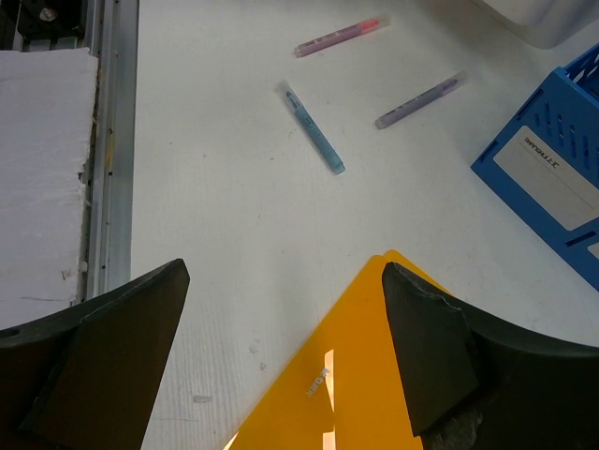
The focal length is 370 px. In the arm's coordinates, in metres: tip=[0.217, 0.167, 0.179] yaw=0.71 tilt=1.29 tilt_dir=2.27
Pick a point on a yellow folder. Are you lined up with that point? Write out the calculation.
Yellow folder: at (356, 375)
Where the gripper would land if lowered vertically: (283, 328)
Offset right in the picture ≈ 0.058 m
Offset up in the picture ≈ -0.035 m
Picture right, in the arm's axes = (cos(yaw), sin(yaw)) = (cos(0.71), sin(0.71)) = (0.758, 0.652)
Picture up, in the arm's axes = (-sin(yaw), cos(yaw)) = (-0.652, 0.758)
Move = offset right · picture right + offset up · picture up = 0.058 · (0.758, 0.652) + (-0.035) · (-0.652, 0.758) = (0.067, 0.011) m
New position = tip + move = (0.217, 0.167) + (0.067, 0.011) = (0.284, 0.178) m
Distance to move = √(0.067² + 0.011²) = 0.068 m
Lined up (within 0.02 m)? 0.068 ≥ 0.02, so no
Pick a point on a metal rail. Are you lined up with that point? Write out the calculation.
Metal rail: at (112, 141)
Where the gripper would land if lowered vertically: (283, 328)
Offset right in the picture ≈ -0.184 m
Offset up in the picture ≈ 0.191 m
Picture right, in the arm's axes = (cos(yaw), sin(yaw)) = (cos(0.71), sin(0.71)) = (0.758, 0.652)
Picture up, in the arm's axes = (-sin(yaw), cos(yaw)) = (-0.652, 0.758)
Move = offset right · picture right + offset up · picture up = -0.184 · (0.758, 0.652) + 0.191 · (-0.652, 0.758) = (-0.264, 0.025) m
New position = tip + move = (0.217, 0.167) + (-0.264, 0.025) = (-0.047, 0.192) m
Distance to move = √((-0.264)² + 0.025²) = 0.265 m
Lined up (within 0.02 m)? 0.265 ≥ 0.02, so no
